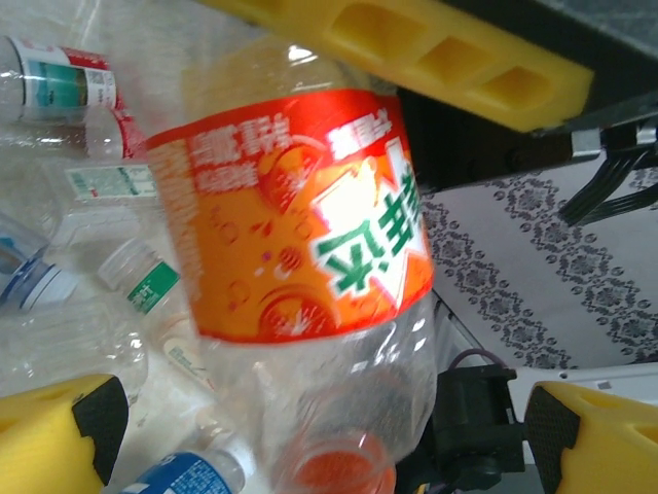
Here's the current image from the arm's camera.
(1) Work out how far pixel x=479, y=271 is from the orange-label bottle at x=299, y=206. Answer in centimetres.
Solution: 61 centimeters.
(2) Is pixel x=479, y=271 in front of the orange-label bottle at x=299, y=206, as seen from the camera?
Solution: Nope.
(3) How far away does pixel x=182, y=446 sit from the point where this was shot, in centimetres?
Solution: 29 centimeters.
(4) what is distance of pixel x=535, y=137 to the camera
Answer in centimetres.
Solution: 10 centimeters.
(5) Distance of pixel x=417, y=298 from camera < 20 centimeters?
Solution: Yep.
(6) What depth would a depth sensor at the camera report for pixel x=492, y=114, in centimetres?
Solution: 6 centimeters.
